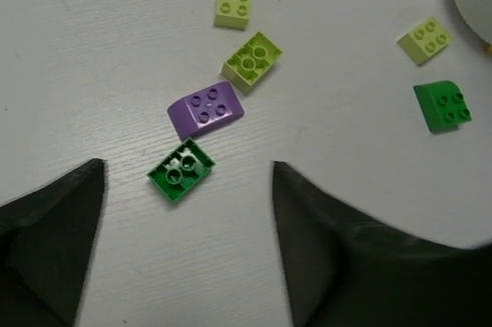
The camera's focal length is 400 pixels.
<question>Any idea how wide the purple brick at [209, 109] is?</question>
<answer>Best guess: 0.03 metres.</answer>
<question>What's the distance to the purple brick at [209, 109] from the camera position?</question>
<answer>0.34 metres or so.</answer>
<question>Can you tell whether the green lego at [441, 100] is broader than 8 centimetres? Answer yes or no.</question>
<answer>no</answer>
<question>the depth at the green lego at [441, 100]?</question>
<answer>Maybe 0.36 metres.</answer>
